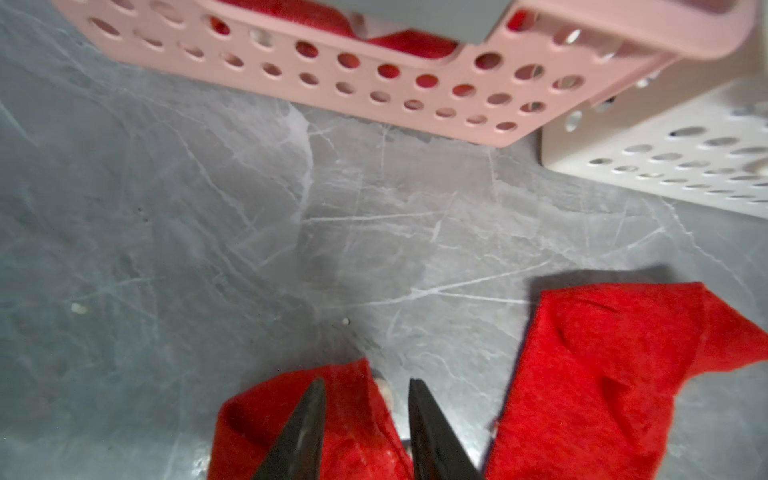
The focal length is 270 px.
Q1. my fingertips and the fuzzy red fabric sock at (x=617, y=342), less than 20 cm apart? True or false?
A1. True.

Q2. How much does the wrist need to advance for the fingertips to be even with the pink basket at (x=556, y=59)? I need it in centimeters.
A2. 3.3

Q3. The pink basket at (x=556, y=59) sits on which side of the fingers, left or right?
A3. right

